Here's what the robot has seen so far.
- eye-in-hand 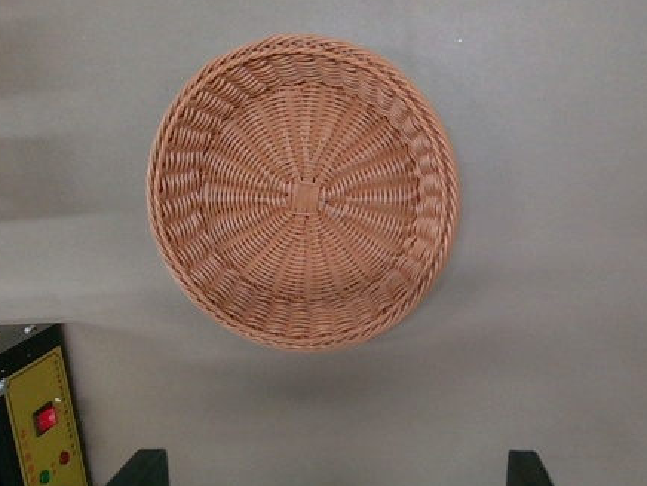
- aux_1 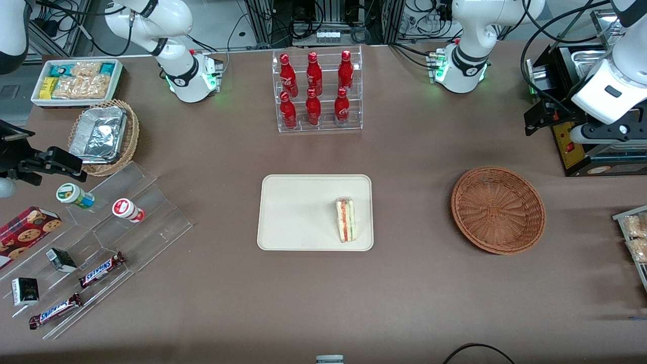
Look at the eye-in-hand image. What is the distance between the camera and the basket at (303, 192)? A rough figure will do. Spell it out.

twenty-three inches

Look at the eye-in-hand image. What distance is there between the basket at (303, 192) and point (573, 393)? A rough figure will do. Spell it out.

fourteen inches

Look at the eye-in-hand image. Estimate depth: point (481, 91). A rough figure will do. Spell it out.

twenty-two inches

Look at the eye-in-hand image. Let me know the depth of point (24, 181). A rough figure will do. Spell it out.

twenty-five inches

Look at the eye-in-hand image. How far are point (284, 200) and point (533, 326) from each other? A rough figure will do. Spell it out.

twelve inches

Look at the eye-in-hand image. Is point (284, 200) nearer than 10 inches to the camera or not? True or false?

false

